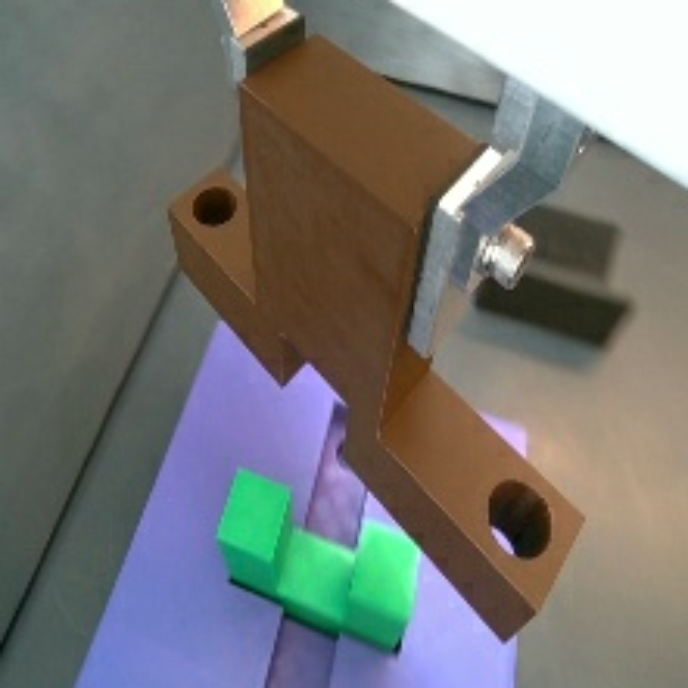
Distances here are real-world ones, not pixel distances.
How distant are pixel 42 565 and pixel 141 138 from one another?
0.28m

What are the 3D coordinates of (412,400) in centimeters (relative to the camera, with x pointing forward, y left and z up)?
(18.2, -2.5, -1.5)

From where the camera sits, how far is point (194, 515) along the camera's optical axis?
30.0 centimetres

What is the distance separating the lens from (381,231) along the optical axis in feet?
0.40

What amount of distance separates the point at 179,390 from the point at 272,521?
0.18 m

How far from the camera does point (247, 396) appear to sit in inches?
13.32

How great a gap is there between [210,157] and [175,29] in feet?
0.33

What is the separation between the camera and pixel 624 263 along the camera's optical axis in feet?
1.61

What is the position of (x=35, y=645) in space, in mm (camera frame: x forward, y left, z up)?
(308, 203, -149)

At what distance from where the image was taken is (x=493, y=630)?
17.5 centimetres

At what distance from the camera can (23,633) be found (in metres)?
0.31

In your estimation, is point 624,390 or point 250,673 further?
point 624,390

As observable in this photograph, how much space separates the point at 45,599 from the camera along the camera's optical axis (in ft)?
1.05

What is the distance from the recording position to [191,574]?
28.4cm

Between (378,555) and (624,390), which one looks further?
(624,390)

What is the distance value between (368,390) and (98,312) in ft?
0.98

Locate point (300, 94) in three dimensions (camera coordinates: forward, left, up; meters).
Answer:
(0.138, 0.013, 0.054)

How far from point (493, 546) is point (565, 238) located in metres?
0.37

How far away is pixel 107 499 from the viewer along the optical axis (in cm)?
35.3

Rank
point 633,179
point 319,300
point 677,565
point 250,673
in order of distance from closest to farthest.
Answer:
point 319,300
point 250,673
point 677,565
point 633,179

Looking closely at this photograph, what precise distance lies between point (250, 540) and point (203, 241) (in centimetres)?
11.4

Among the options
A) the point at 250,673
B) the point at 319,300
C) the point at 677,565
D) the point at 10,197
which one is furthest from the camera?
the point at 677,565

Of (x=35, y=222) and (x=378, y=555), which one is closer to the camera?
(x=378, y=555)
